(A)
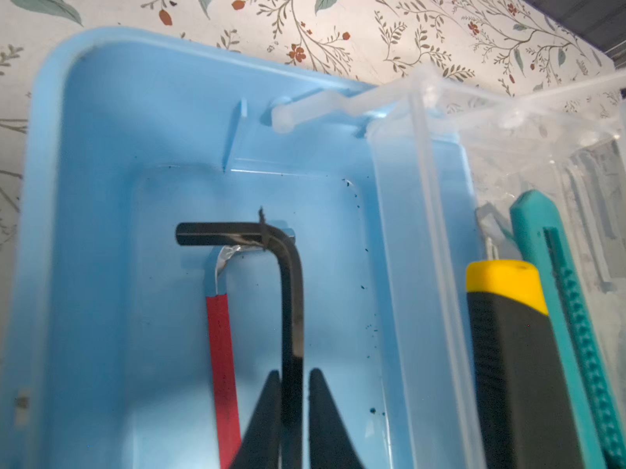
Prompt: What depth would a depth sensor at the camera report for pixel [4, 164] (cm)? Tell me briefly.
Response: Somewhere near 11 cm.

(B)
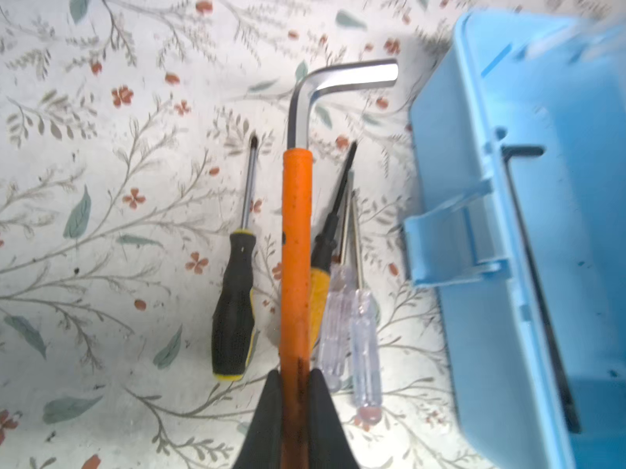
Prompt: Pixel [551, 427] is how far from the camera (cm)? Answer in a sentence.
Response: It's roughly 12 cm from the lens.

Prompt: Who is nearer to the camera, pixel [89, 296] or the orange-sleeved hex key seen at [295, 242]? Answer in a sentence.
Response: The orange-sleeved hex key seen at [295, 242] is closest.

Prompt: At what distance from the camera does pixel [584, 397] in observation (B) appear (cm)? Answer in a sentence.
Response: Its depth is about 20 cm.

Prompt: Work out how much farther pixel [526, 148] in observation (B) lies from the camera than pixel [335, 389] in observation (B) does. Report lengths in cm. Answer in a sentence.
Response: Pixel [526, 148] in observation (B) is 7 cm farther back.

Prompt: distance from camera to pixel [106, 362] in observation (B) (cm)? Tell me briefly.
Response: 15 cm from the camera.

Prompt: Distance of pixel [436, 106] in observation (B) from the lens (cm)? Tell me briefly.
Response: Somewhere near 20 cm.

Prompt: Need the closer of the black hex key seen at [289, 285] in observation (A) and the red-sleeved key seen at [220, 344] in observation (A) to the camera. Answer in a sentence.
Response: The closer one is the black hex key.

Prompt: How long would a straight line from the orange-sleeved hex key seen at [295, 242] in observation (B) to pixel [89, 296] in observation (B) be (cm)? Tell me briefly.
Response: About 15 cm apart.

